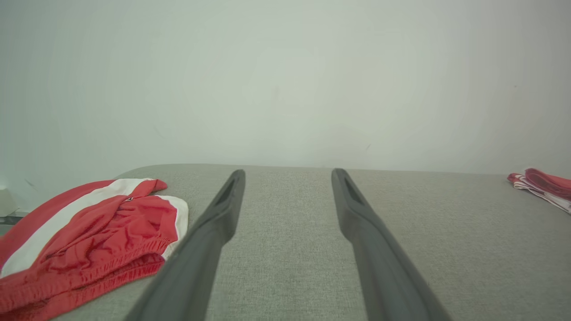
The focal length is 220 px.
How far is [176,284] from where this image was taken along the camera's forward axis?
0.186ft

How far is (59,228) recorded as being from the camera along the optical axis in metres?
0.24

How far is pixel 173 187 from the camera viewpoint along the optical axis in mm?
368

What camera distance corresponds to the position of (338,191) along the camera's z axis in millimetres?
100

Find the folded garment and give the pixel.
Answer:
(544, 185)

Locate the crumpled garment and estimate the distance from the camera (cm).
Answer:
[97,227], 24.6 cm

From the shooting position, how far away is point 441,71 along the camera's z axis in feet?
1.76

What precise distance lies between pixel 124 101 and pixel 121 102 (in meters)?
0.01

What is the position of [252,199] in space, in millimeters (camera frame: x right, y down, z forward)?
(-52, 47, 337)

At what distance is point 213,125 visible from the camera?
0.58 meters

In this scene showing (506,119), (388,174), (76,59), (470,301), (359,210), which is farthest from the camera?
(506,119)

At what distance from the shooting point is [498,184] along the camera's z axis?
0.44 m

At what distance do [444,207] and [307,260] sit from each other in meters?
0.26

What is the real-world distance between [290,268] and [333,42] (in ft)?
1.66

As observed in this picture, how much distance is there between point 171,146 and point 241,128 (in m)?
0.21

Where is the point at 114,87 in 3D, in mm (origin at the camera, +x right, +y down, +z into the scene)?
(-435, -210, 532)

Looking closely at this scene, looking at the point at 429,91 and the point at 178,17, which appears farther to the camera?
the point at 429,91

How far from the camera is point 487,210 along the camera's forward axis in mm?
337

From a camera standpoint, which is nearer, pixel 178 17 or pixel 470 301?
pixel 470 301
